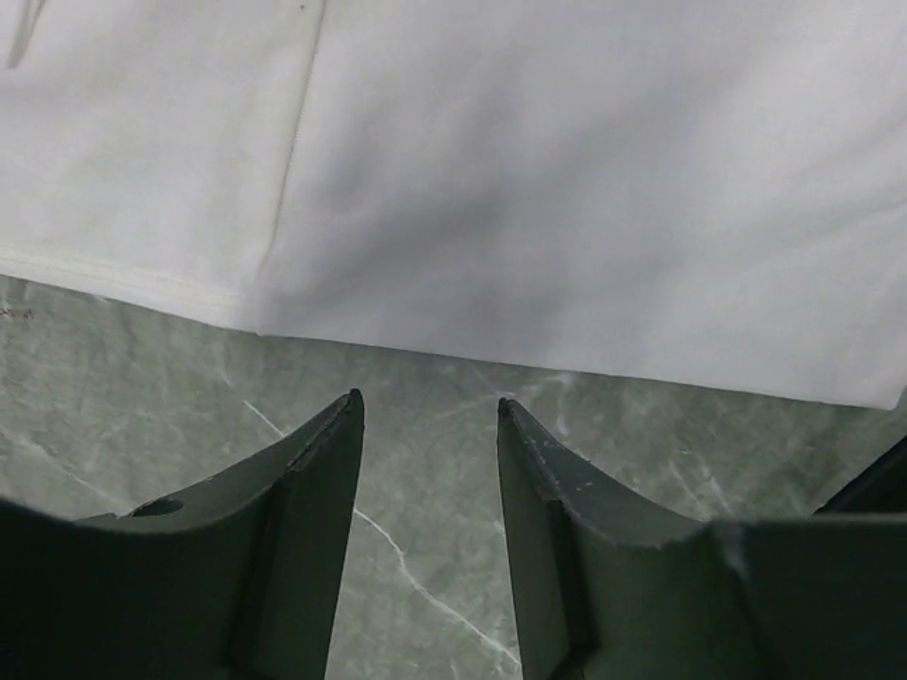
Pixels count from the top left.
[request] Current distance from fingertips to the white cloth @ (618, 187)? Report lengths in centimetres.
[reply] 7.9cm
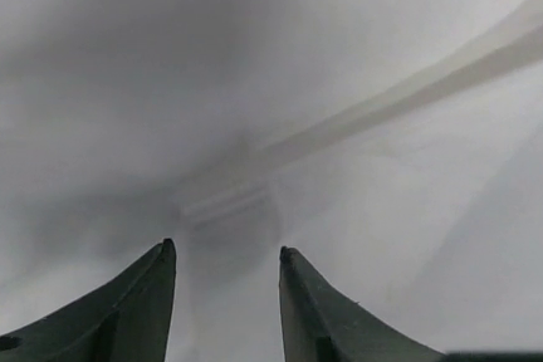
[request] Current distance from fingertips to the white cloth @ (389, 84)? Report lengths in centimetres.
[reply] 7.6cm
